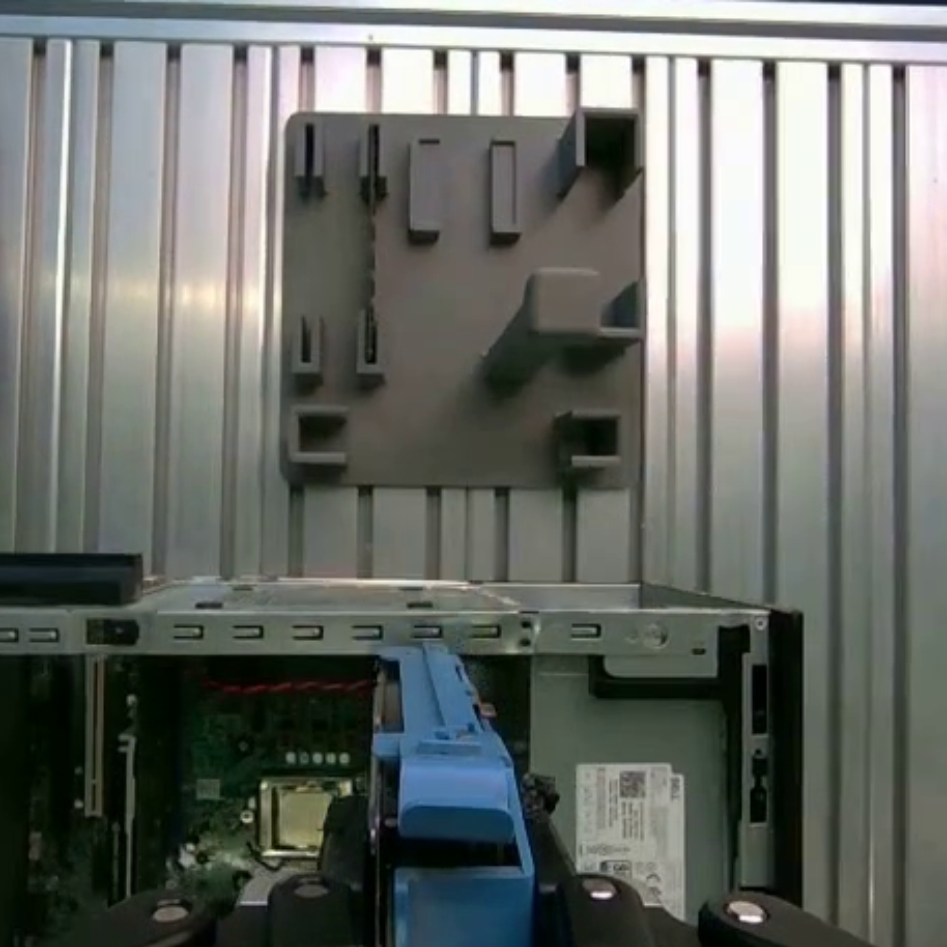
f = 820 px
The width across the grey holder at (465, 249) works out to 19.9 cm.
